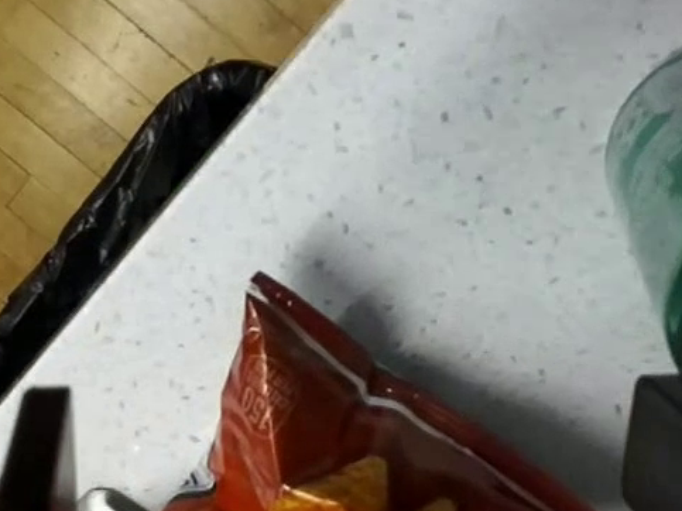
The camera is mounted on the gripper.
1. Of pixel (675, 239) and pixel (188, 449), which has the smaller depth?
It looks like pixel (675, 239) is nearer.
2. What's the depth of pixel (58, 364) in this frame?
Depth: 31.0 cm.
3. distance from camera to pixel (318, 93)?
Looks like 27.5 cm.
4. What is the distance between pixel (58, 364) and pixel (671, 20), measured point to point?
Around 19.0 cm, point to point.
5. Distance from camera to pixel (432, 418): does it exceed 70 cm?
no
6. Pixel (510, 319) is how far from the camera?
Roughly 29.7 cm.
